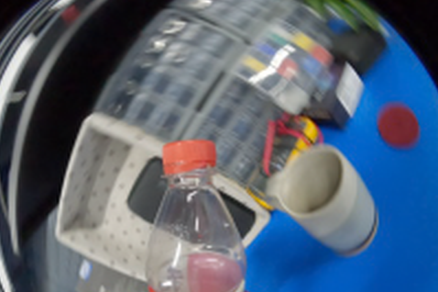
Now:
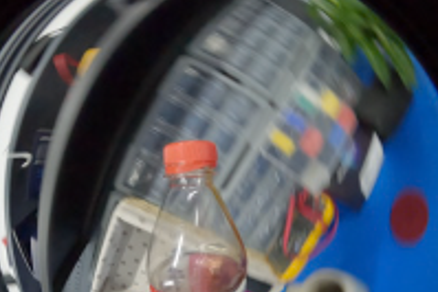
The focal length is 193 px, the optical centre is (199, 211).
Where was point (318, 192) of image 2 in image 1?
[297, 110]
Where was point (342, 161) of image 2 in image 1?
[319, 87]
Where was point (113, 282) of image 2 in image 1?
[83, 220]
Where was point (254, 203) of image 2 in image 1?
[232, 128]
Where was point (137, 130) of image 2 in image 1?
[119, 62]
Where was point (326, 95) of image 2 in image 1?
[299, 35]
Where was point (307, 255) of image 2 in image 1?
hidden
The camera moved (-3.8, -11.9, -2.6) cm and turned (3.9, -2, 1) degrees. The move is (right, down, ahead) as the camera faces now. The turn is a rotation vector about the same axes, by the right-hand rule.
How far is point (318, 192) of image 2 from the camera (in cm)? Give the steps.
Same point in image 1: (297, 110)
Lens distortion: too large to triangulate
Depth: about 29.9 cm
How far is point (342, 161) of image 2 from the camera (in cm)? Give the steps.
Same point in image 1: (319, 87)
Lens distortion: too large to triangulate
Depth: about 26.7 cm
